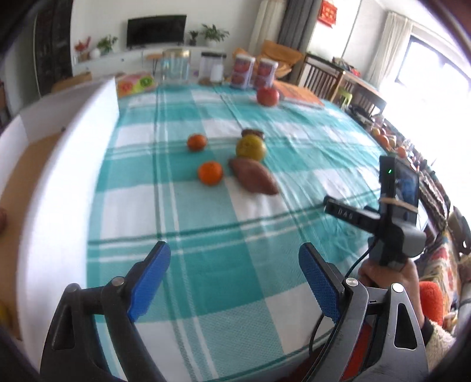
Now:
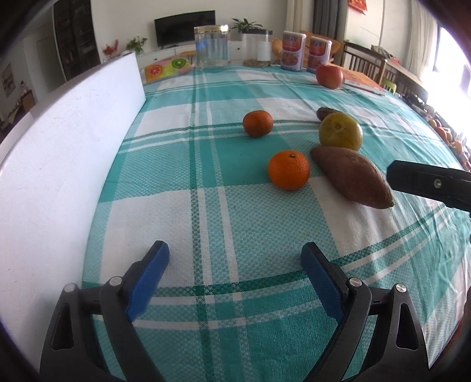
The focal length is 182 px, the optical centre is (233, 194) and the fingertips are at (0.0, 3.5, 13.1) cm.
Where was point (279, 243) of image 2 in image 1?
[202, 213]
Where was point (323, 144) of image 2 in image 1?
[237, 156]
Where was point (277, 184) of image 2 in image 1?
[202, 181]
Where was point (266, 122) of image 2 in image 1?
[202, 142]
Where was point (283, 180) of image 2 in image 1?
[205, 179]
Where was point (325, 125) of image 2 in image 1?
[239, 143]
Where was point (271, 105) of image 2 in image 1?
[211, 126]
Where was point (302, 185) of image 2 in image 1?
[218, 182]
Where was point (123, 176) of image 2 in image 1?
[110, 175]
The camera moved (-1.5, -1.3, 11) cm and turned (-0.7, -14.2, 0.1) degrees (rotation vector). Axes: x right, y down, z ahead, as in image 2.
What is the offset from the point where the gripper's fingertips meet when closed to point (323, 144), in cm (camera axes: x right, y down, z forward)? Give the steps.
In image 1: (237, 156)
Lens distortion: too large to triangulate
Estimated depth ~ 16.4 cm
Right of the camera ~ 9.2 cm
Down from the camera ~ -5.1 cm
From the fingertips = (right, down, depth) - fingertips = (9.2, -5.1, 16.4) - (0.0, 3.5, 13.1) = (9.2, -8.6, 3.3) cm
Would the fingertips close on that exact spot? no
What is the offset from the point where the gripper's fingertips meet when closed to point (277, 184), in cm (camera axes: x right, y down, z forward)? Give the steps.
In image 1: (202, 181)
Lens distortion: small
With the camera's turn undone = (202, 181) rotated by (0.7, 14.2, -0.1) degrees = (247, 179)
Parallax in x = 247 - 277 = -30 px
Pixels from centre = 247 - 233 = 14 px
Depth = (focal length * move right - pixels from centre * move ahead) / parallax = (182 * (-1.5) - 14 * 11) / (-30) = (-273 - 154) / (-30) = -427 / (-30) = 14.2 cm
Right of the camera = (x - centre x) * depth / focal length = (277 - 233) * 14.2 / 182 = 3.4 cm
Down from the camera = (y - centre y) * depth / focal length = (184 - 194) * 14.2 / 182 = -0.8 cm
From the fingertips = (right, down, depth) - fingertips = (3.4, -0.8, 14.2) - (0.0, 3.5, 13.1) = (3.4, -4.3, 1.1) cm
Would the fingertips close on that exact spot? no
